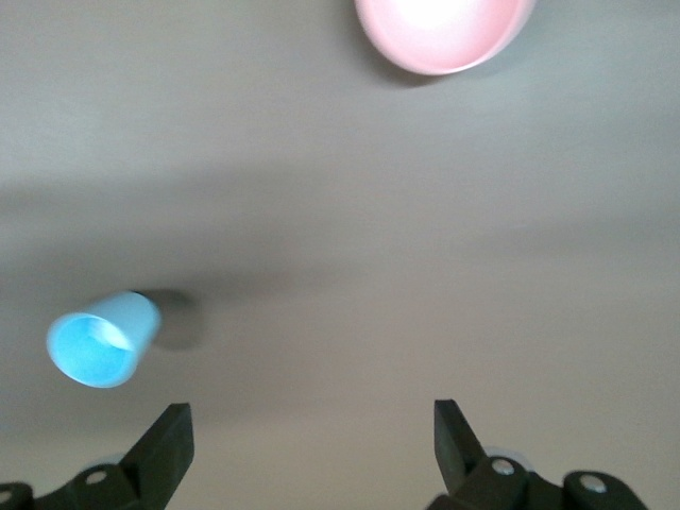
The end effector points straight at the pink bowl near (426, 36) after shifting 8.7 cm right and 23.0 cm up.
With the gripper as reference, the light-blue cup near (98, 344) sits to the left.
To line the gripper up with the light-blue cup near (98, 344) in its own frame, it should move 23.7 cm left and 6.0 cm down.
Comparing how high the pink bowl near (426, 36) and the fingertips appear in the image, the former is higher.
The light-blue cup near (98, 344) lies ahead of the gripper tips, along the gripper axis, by 25.1 cm.
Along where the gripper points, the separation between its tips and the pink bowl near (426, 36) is 22.4 cm.
